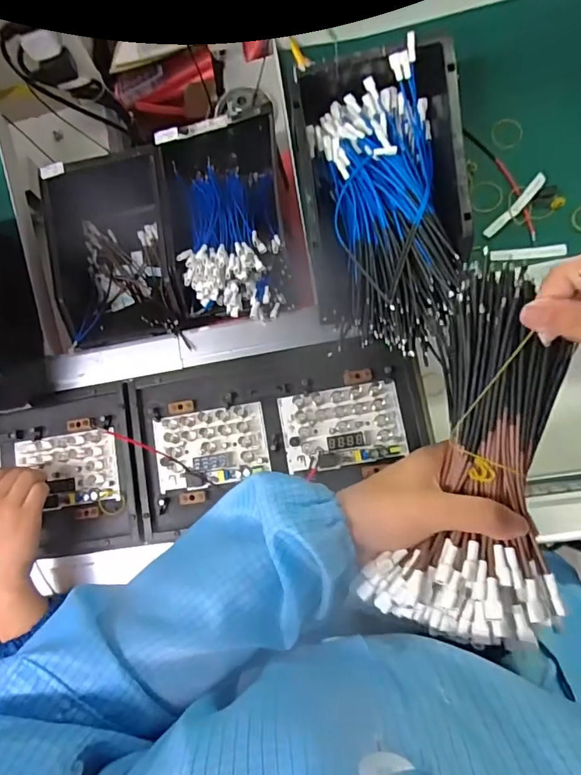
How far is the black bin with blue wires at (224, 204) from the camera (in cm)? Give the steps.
Edges: (219, 117), (255, 319)
Actual span ≈ 26.6 cm
Span in the image = sqrt((255 - 219)^2 + (319 - 117)^2) = 205 px
Focal length ≈ 490 px
Distance = focal length * actual span / span in the image = 490 * 26.6 / 205 = 63.6 cm
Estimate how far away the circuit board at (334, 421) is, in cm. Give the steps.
Edges: (283, 438), (402, 418)
Actual span ≈ 13.9 cm
Span in the image = sqrt((402 - 283)^2 + (438 - 418)^2) = 121 px
Distance = focal length * actual span / span in the image = 490 * 13.9 / 121 = 56.3 cm
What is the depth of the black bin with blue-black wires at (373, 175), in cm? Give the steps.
Edges: (371, 51), (402, 355)
Actual span ≈ 30.1 cm
Span in the image = sqrt((402 - 371)^2 + (355 - 51)^2) = 306 px
Distance = focal length * actual span / span in the image = 490 * 30.1 / 306 = 48.2 cm
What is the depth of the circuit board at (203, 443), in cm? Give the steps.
Edges: (155, 457), (267, 438)
Actual span ≈ 13.5 cm
Span in the image = sqrt((267 - 155)^2 + (457 - 438)^2) = 114 px
Distance = focal length * actual span / span in the image = 490 * 13.5 / 114 = 58.0 cm
